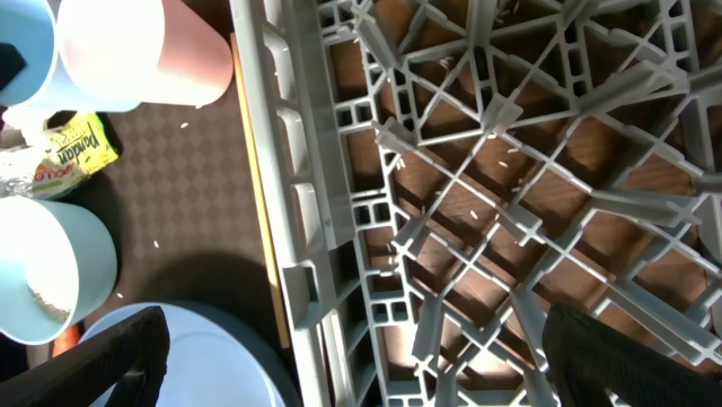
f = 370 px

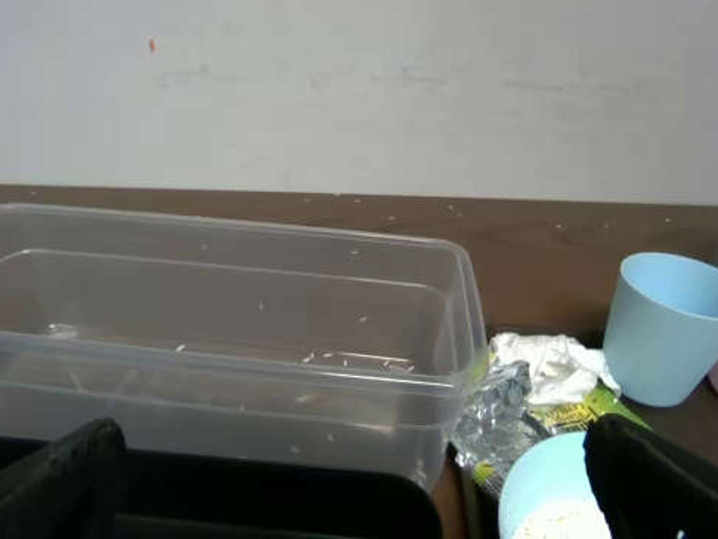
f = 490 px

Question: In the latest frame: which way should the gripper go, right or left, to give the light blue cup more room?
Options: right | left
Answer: left

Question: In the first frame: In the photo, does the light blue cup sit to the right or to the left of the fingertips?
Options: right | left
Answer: left

